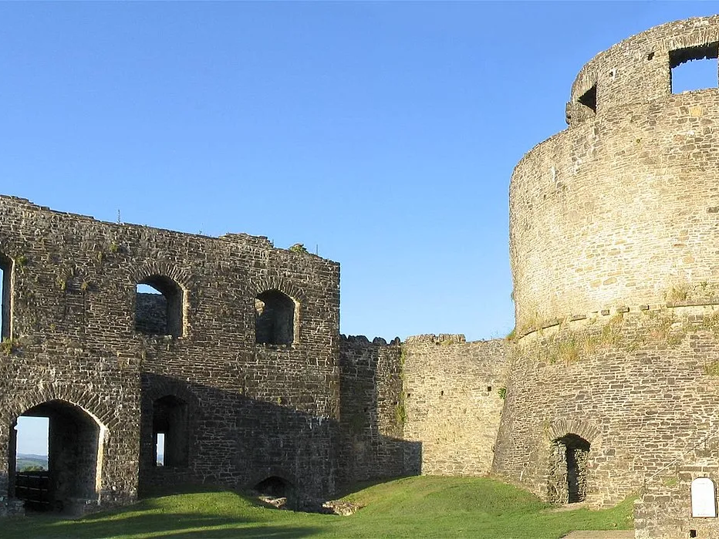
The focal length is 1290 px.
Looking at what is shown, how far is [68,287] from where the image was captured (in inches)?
1050

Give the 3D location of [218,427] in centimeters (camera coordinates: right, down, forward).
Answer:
(-301, 342, 2834)

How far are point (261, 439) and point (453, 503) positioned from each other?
582 centimetres

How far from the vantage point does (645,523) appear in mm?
17765

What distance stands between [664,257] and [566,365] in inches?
117

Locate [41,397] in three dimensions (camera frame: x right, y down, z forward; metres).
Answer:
(-5.97, 2.42, 25.21)

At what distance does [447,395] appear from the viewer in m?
31.9

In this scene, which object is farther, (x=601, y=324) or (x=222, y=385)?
(x=222, y=385)

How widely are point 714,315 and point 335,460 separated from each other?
1082 cm

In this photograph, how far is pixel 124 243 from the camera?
27.8 metres

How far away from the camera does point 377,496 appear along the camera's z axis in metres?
28.5

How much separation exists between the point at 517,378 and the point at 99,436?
27.6 ft

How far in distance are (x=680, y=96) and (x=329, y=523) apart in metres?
10.2

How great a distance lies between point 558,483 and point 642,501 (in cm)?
670

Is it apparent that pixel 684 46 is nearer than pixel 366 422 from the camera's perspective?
Yes

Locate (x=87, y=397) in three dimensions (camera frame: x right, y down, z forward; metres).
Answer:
(-5.09, 2.42, 25.07)

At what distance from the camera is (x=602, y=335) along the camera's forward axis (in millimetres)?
23883

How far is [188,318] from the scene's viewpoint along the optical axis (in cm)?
2835

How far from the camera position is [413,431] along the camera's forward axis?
1267 inches

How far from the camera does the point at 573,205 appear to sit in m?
24.9
